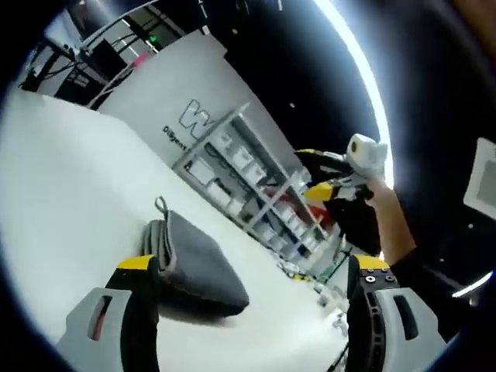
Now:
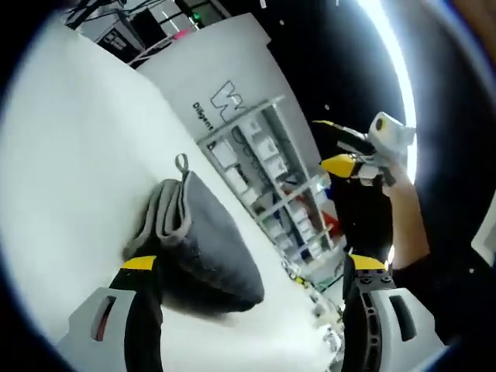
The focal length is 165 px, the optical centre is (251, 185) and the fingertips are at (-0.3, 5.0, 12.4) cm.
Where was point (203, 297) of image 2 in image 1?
[196, 305]
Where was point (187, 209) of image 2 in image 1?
[172, 246]
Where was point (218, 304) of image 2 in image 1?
[211, 310]
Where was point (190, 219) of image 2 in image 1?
[175, 254]
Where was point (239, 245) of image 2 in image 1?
[223, 263]
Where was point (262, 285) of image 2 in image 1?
[247, 292]
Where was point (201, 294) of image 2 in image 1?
[194, 303]
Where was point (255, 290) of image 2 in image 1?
[240, 297]
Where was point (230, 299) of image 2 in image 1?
[220, 306]
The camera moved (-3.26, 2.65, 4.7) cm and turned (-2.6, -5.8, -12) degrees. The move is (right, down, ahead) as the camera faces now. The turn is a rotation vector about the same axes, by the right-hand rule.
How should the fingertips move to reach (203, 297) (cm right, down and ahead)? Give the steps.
In image 1: (196, 305)
Lens distortion: too large to triangulate
Depth by eye ≈ 13.7 cm
Right of the camera ≈ -5.0 cm
Down from the camera ≈ 11.7 cm
Offset = (right, down, depth) − fingertips = (-5.0, 11.7, 13.7) − (-0.3, 5.0, 12.4) = (-4.7, 6.7, 1.3) cm
Between the fingers? no
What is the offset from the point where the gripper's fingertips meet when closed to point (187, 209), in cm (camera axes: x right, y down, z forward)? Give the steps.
In image 1: (172, 246)
Lens distortion: too large to triangulate
Depth by eye ≈ 14.4 cm
Right of the camera ≈ -5.9 cm
Down from the camera ≈ 2.2 cm
Offset = (right, down, depth) − fingertips = (-5.9, 2.2, 14.4) − (-0.3, 5.0, 12.4) = (-5.6, -2.8, 2.0) cm
Between the fingers? no
